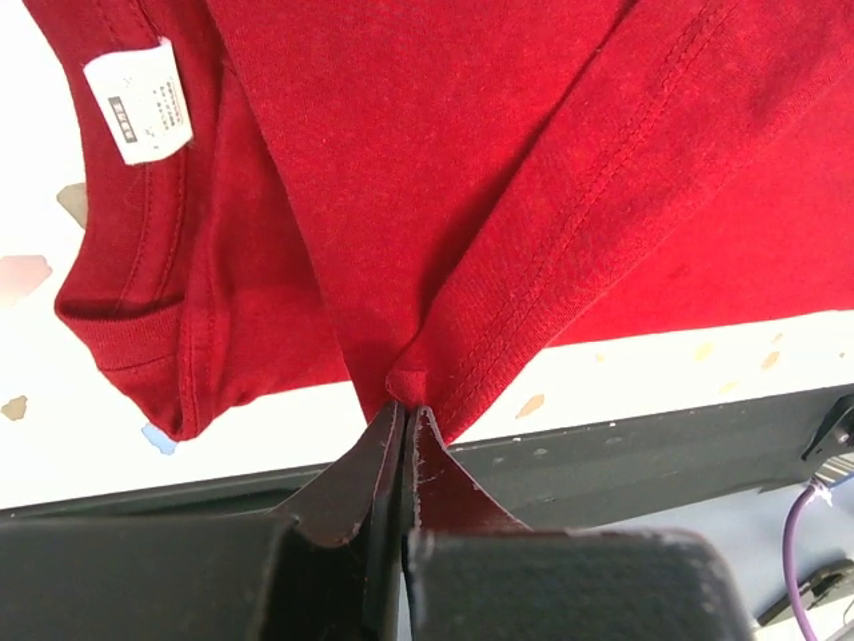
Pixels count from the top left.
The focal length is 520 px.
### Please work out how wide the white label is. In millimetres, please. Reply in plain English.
About 19 mm, judging by the image.

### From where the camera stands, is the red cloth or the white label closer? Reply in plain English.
Going with the white label.

